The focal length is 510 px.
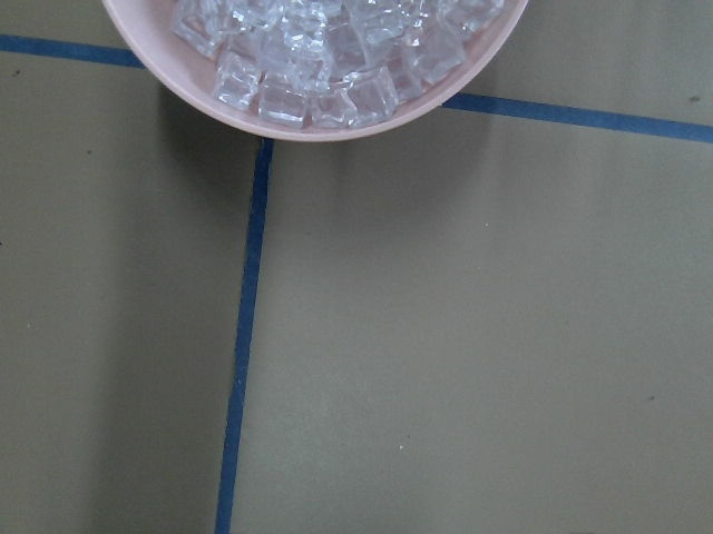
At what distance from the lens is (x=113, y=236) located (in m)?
0.332

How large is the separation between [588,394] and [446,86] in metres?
0.228

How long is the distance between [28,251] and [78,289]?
40mm

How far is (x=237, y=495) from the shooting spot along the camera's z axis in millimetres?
349

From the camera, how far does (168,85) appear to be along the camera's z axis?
23.1cm

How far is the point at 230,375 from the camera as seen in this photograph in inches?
13.44

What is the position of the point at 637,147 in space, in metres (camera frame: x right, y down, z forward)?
(0.178, -0.075, 0.326)

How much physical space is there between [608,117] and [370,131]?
18.3 centimetres

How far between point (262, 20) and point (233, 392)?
227 mm

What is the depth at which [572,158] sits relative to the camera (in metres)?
0.327

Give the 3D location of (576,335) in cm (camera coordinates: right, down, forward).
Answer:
(14.4, 4.6, 33.9)

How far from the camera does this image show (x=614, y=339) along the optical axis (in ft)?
1.112

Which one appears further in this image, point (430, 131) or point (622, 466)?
point (622, 466)

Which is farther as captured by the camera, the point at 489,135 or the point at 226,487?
the point at 226,487

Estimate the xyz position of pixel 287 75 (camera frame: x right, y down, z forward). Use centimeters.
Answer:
(-3.6, -9.9, 26.9)

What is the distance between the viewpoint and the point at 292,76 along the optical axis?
269 mm

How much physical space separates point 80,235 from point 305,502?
23.1 cm

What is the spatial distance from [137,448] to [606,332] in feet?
1.055

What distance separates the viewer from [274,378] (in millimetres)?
342

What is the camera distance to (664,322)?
338 mm

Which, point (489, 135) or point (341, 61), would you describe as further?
point (489, 135)
